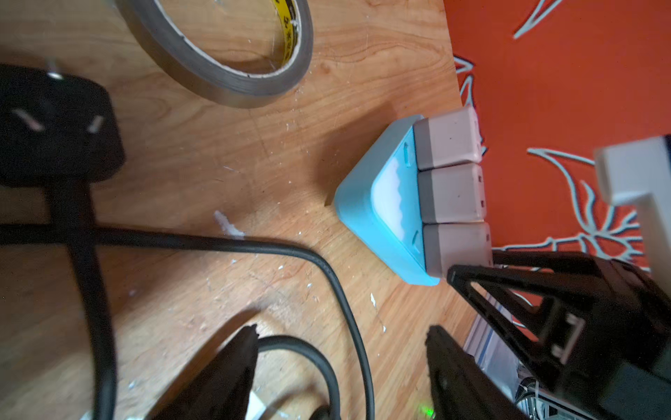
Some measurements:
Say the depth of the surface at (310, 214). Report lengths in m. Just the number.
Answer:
0.173
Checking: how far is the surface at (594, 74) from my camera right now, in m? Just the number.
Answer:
0.332
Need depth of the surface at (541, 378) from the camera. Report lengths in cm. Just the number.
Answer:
15.6
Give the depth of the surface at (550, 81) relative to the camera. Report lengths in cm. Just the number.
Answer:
36.1
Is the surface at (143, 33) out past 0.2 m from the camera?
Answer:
No
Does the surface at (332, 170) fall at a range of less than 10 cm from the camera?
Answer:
No
